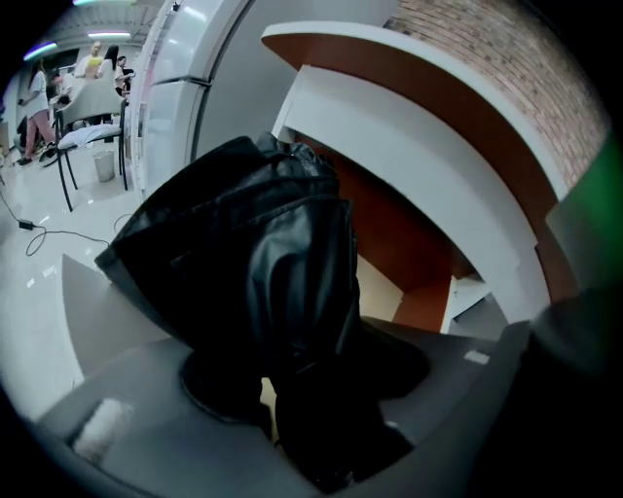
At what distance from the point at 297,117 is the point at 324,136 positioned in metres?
0.043

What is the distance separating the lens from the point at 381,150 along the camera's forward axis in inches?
4.42

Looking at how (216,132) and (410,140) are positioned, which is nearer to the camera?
(410,140)

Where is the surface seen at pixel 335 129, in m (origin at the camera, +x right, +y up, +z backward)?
(0.027, 0.118, -0.124)

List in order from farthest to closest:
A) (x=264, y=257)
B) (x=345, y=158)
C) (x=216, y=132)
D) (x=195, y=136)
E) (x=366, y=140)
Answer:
(x=216, y=132)
(x=195, y=136)
(x=345, y=158)
(x=366, y=140)
(x=264, y=257)

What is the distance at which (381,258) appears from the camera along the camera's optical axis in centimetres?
22.5

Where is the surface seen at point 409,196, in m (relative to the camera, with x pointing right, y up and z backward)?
(0.094, 0.047, -0.118)

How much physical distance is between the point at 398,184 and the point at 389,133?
0.047m

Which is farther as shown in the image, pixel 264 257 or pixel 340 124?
pixel 340 124

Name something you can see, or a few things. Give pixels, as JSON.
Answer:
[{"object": "folded black umbrella", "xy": [262, 272]}]

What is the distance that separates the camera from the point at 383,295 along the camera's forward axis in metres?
0.227

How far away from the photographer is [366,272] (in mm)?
245

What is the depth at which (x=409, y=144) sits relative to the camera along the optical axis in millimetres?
96

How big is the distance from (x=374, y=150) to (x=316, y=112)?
74 mm

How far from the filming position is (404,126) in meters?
0.090

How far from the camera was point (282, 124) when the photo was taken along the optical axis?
145mm

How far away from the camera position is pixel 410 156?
101 millimetres

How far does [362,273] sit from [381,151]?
189 millimetres
